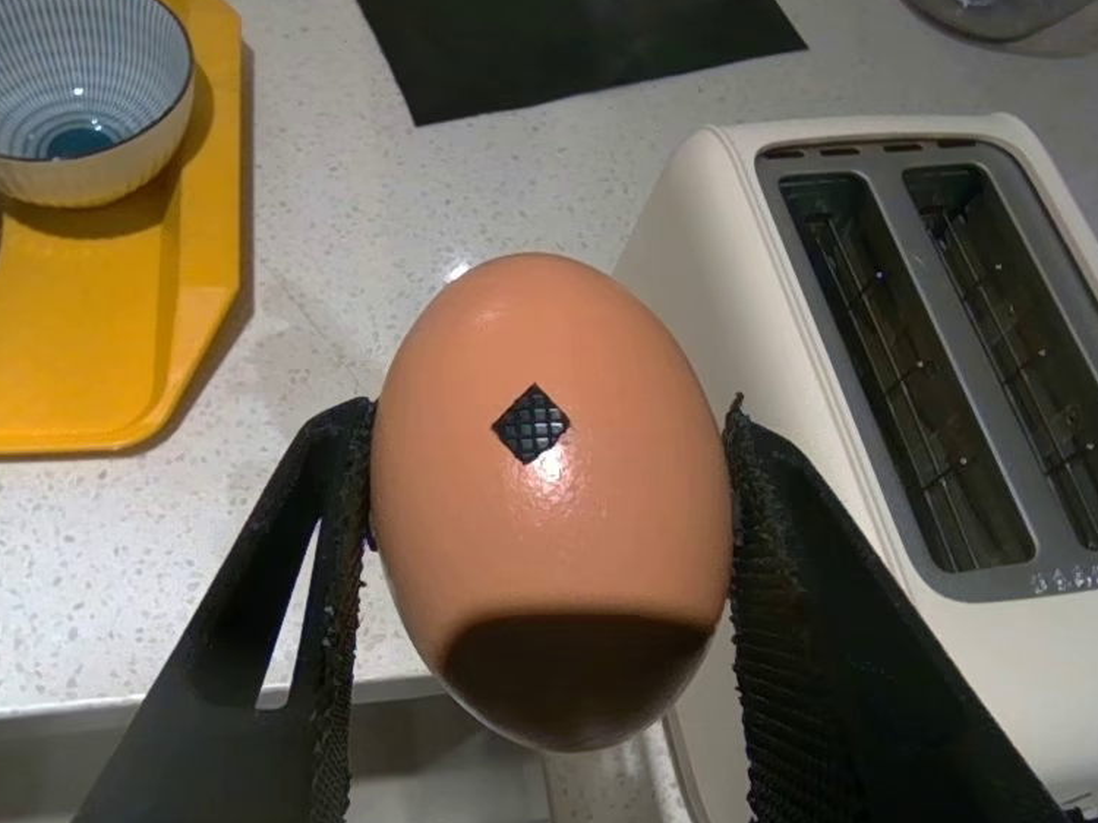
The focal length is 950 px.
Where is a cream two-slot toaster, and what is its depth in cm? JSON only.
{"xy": [865, 264], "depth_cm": 29.8}
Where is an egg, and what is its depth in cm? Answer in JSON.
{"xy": [546, 466], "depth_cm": 10.7}
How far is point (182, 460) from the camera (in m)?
0.40
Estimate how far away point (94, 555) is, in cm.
37.4
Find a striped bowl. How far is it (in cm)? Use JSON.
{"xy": [51, 51], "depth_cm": 43.4}
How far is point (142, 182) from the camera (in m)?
0.42
